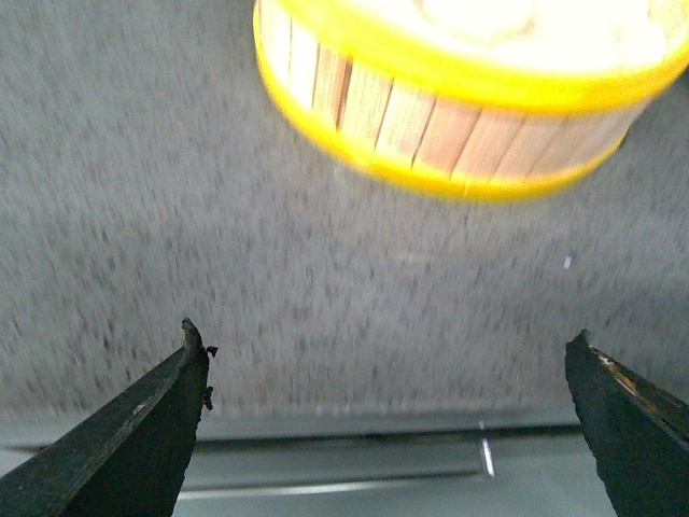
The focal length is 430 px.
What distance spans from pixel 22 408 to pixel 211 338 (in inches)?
2.34

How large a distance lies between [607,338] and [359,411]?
4.27 inches

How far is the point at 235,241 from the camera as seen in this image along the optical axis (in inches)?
6.71

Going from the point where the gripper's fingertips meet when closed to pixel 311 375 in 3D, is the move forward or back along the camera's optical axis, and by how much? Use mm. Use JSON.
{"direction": "forward", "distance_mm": 47}

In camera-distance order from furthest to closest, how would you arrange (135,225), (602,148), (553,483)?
(602,148) → (135,225) → (553,483)

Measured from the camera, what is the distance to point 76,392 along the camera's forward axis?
13.6cm

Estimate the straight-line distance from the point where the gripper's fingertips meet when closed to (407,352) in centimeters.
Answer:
5.9

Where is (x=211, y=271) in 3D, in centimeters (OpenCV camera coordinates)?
(-5.0, 0.3, 16.2)

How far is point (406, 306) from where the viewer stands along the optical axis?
167 mm

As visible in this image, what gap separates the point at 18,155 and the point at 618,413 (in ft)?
0.728

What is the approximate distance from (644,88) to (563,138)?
0.103 ft

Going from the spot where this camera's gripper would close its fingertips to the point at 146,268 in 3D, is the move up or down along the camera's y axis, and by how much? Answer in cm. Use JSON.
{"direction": "up", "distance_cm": 2.0}

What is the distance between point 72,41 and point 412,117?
0.587 ft

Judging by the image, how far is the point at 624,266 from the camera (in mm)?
194

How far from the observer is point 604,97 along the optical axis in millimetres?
155

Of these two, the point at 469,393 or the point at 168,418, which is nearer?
the point at 168,418

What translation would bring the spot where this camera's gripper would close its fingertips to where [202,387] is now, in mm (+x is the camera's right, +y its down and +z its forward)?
(-40, 6, -7)

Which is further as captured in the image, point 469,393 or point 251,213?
point 251,213

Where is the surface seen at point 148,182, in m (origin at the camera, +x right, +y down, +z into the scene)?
(-0.082, -0.034, 0.178)

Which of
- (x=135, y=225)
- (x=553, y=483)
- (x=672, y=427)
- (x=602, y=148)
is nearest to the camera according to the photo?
(x=672, y=427)

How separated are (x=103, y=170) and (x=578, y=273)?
20.9 cm

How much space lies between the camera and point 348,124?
0.181 metres

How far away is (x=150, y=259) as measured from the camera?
16.1cm

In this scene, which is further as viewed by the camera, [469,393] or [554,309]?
[554,309]

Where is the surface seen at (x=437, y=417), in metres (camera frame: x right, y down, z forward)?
(0.032, 0.053, 0.149)

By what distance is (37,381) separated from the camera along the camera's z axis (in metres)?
0.136

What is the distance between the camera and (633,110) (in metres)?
0.174
